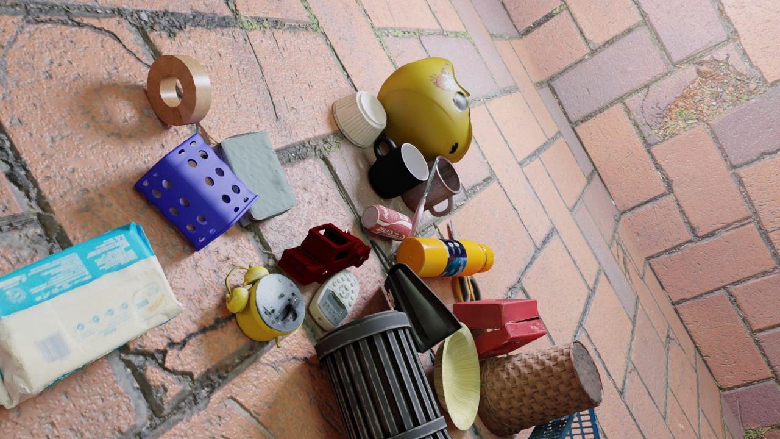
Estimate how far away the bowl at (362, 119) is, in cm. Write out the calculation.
Opposite edges: (346, 95), (371, 145)
Real size across the line of sight ≈ 11.4 cm
Size in the image = √((371 − 346)² + (145 − 95)²) = 56 px
Focal length ≈ 560 px
Distance from the camera = focal length × real size ÷ size in the image = 560 × 11.4 ÷ 56 = 114.0 cm
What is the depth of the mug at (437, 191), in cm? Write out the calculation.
Opposite edges: (452, 164), (409, 209)
Real size across the line of sight ≈ 13.3 cm
Size in the image = √((452 − 409)² + (209 − 164)²) = 62 px
Distance from the camera = focal length × real size ÷ size in the image = 560 × 13.3 ÷ 62 = 120.1 cm
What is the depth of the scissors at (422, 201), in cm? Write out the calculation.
Opposite edges: (438, 158), (410, 237)
Real size across the line of sight ≈ 16.7 cm
Size in the image = √((438 − 410)² + (237 − 158)²) = 84 px
Distance from the camera = focal length × real size ÷ size in the image = 560 × 16.7 ÷ 84 = 111.3 cm
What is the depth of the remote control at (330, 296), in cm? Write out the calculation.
Opposite edges: (352, 273), (318, 325)
Real size across the line of sight ≈ 9.7 cm
Size in the image = √((352 − 318)² + (325 − 273)²) = 62 px
Distance from the camera = focal length × real size ÷ size in the image = 560 × 9.7 ÷ 62 = 87.6 cm
